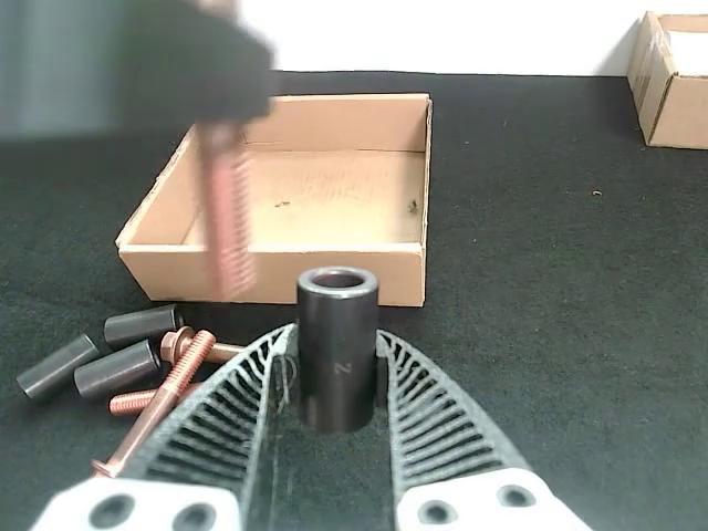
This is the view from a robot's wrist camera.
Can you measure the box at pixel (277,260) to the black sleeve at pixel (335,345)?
0.144 m
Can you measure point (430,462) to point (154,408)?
0.170 m
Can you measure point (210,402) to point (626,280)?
0.240 m
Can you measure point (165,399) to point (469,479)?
0.178 m
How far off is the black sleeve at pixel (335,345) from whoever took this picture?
0.114 m
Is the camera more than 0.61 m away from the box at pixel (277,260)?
no
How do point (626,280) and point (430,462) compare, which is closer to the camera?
point (430,462)
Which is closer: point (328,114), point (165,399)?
point (165,399)
